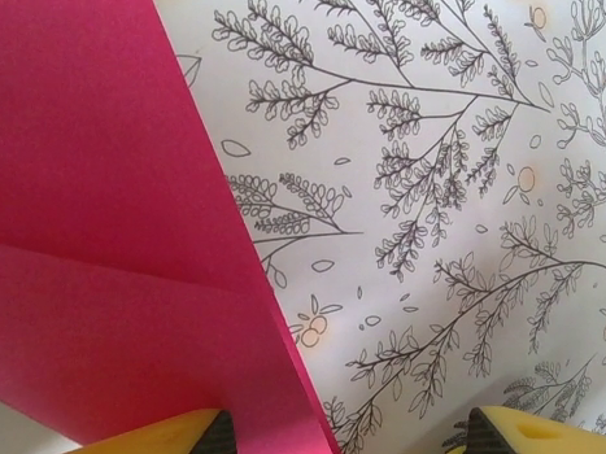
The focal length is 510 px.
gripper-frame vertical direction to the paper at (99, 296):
up
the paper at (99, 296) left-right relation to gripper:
left
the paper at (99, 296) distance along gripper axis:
0.7 cm
